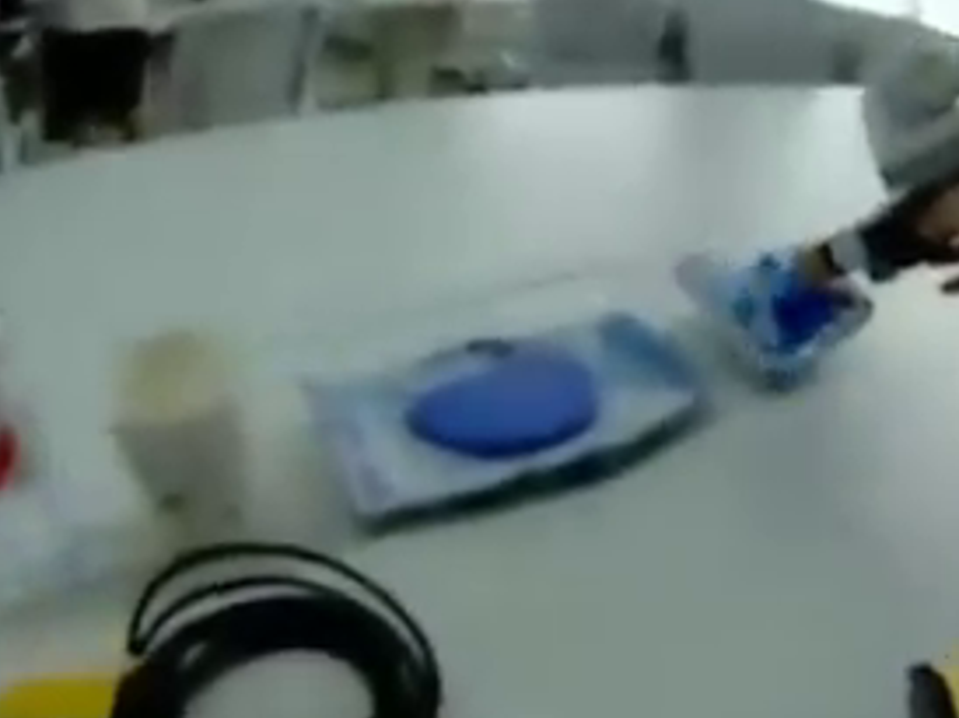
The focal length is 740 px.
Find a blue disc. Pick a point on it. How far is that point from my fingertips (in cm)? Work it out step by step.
Where the fingertips would meet: at (512, 645), depth ~ 12.4 cm
Blue disc: at (523, 397), depth ~ 39.1 cm
Ahead = object depth - fingertip depth = 39.1 - 12.4 = 26.7 cm
Right of the fingertips ~ 0.1 cm
Down from the fingertips ~ -3.0 cm
Total distance = sqrt(ahead**2 + right**2 + down**2) = sqrt(26.7**2 + 0.1**2 + (-3.0)**2) = 26.9 cm
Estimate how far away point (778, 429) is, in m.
0.396
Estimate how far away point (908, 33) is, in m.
2.168
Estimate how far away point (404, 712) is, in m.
0.227
